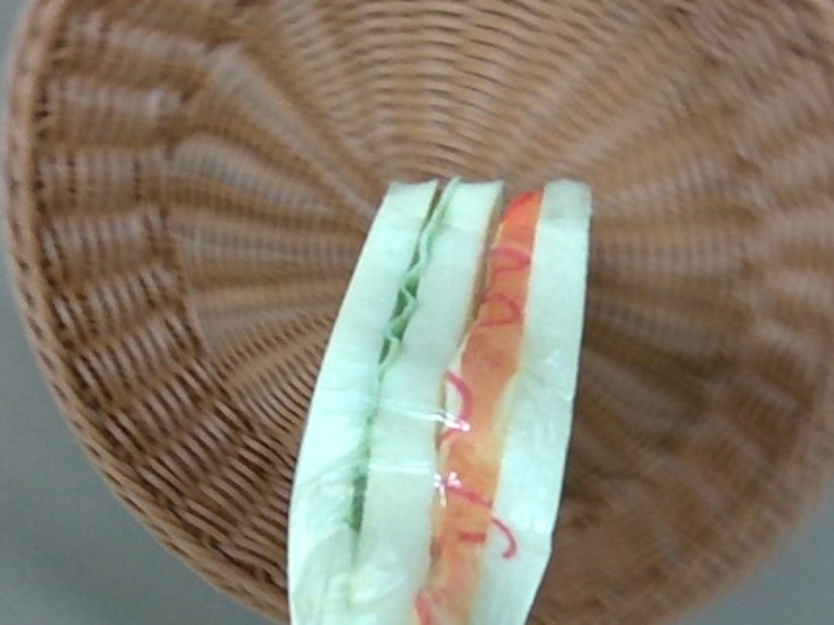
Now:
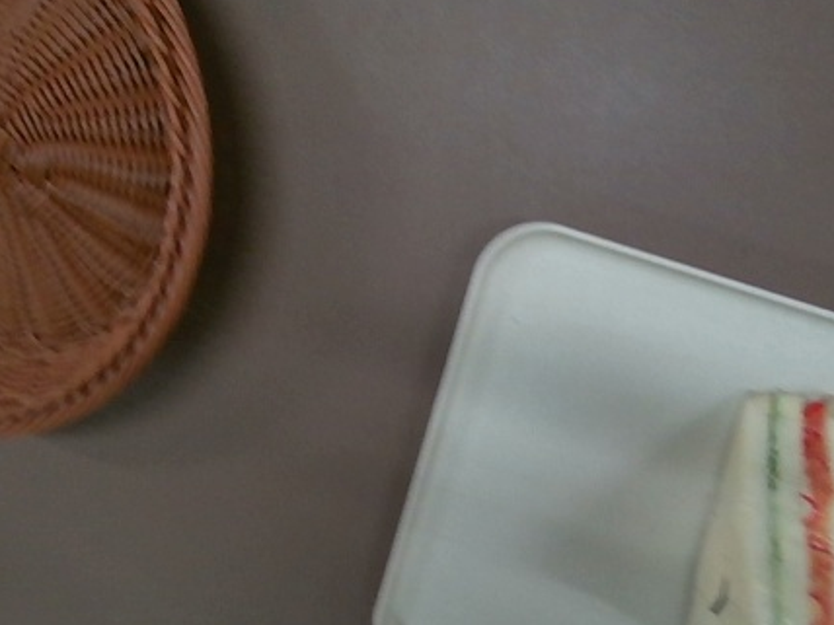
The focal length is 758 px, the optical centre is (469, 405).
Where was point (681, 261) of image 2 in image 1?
out of view
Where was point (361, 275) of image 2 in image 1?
out of view
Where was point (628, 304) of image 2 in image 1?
out of view
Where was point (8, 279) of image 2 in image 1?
hidden
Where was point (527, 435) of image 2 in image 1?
out of view
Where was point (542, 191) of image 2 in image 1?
out of view
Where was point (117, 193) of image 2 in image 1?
[620, 355]
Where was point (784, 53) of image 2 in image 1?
out of view
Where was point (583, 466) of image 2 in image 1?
out of view
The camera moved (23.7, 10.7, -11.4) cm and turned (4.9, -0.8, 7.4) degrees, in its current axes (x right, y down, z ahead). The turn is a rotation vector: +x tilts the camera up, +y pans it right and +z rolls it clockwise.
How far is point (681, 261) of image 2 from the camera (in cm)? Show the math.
In image 1: out of view, so can't triangulate
Depth ≈ 35.9 cm
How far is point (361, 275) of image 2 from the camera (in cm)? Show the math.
In image 1: out of view, so can't triangulate
Depth ≈ 38.8 cm
